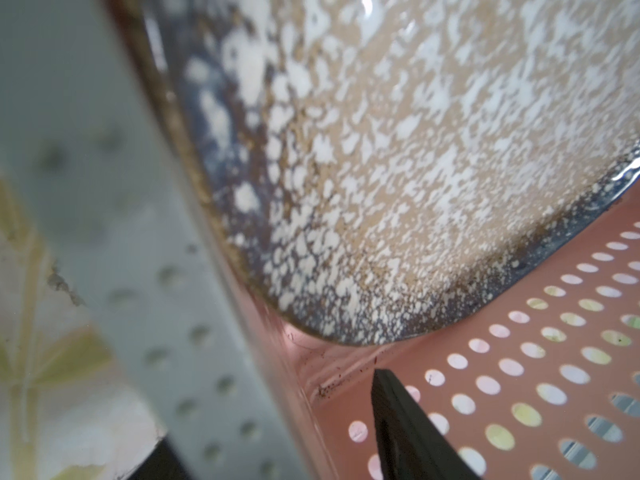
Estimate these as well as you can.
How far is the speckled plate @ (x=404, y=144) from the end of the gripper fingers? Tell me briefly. 8.1 centimetres, roughly.
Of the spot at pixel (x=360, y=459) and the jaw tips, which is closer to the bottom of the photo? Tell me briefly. The spot at pixel (x=360, y=459) is nearer the bottom of the photo than the jaw tips.
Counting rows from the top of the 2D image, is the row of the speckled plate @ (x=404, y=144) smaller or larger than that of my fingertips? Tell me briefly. The row number is smaller for the speckled plate @ (x=404, y=144).
